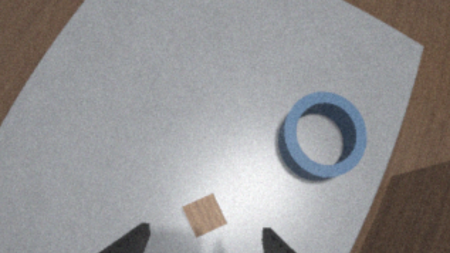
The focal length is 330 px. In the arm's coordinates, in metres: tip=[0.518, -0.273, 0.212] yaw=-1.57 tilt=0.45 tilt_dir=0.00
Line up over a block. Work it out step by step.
Block: pixel (205, 215)
Spot straight below the gripper: (214, 221)
Error right in the image ~ -0.011 m
Error up in the image ~ 0.007 m
Image right, in the arm's axes = (cos(yaw), sin(yaw)) = (cos(-1.57), sin(-1.57)) = (0.001, -1.000)
Image up, in the arm's axes = (-sin(yaw), cos(yaw)) = (1.000, 0.001)
Move = error right * image right + error up * image up = -0.011 * (0.001, -1.000) + 0.007 * (1.000, 0.001) = (0.007, 0.011) m
Target = tip + move = (0.518, -0.273) + (0.007, 0.011) = (0.525, -0.262) m
Distance to move = sqrt(0.007**2 + 0.011**2) = 0.013 m
Already lined up (within 0.02 m)? 0.013 < 0.02, so yes
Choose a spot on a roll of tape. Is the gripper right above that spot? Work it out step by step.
Roll of tape: pixel (342, 121)
Spot straight below the gripper: (214, 221)
Error right in the image ~ 0.161 m
Error up in the image ~ 0.126 m
Image right, in the arm's axes = (cos(yaw), sin(yaw)) = (cos(-1.57), sin(-1.57)) = (0.001, -1.000)
Image up, in the arm's axes = (-sin(yaw), cos(yaw)) = (1.000, 0.001)
Move = error right * image right + error up * image up = 0.161 * (0.001, -1.000) + 0.126 * (1.000, 0.001) = (0.126, -0.161) m
Target = tip + move = (0.518, -0.273) + (0.126, -0.161) = (0.644, -0.434) m
Distance to move = sqrt(0.126**2 + (-0.161)**2) = 0.204 m
Lined up (within 0.02 m)? 0.204 >= 0.02, so no
